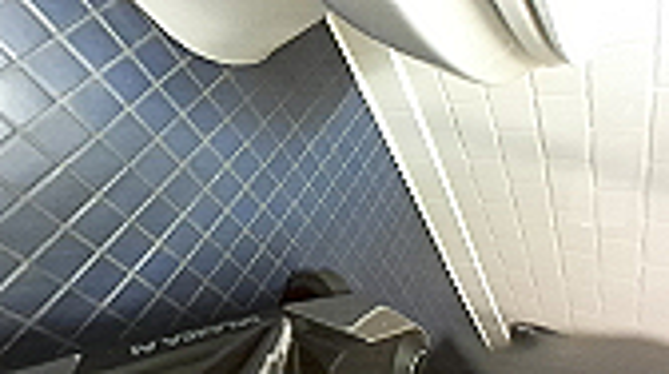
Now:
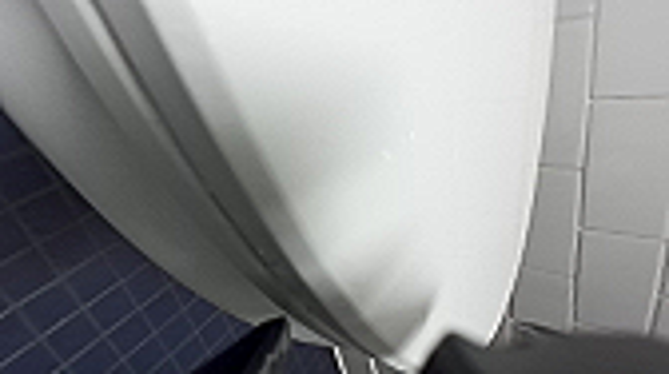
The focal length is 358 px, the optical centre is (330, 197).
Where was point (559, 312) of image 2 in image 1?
[640, 83]
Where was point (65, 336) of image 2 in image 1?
[221, 187]
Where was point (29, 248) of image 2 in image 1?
[179, 118]
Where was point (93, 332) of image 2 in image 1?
[238, 184]
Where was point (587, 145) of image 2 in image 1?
out of view
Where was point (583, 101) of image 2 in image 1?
out of view
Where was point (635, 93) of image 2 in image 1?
out of view
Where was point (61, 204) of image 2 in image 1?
[189, 80]
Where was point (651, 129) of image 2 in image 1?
out of view
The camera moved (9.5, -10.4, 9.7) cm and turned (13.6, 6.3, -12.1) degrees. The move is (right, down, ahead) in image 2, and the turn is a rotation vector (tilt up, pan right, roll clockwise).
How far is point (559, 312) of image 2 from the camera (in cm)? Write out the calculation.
Match in image 1: (640, 83)
Lens distortion: small
Corrected for the turn = (640, 83) rotated by (-13.6, -6.3, 12.1) degrees = (577, 232)
Shift in y = 232 - 312 = -80 px
Pixels from centre = 232 - 197 = 35 px
Depth = (focal length * move down - pixels from centre * move ahead) / shift = (358 * (-10.4) - 35 * 9.7) / (-80) = (-3723.2 - 339.5) / (-80) = -4062.7 / (-80) = 50.8 cm
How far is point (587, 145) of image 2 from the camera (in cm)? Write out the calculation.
Match in image 1: out of view, so can't triangulate
Estimated depth ≈ 37.9 cm
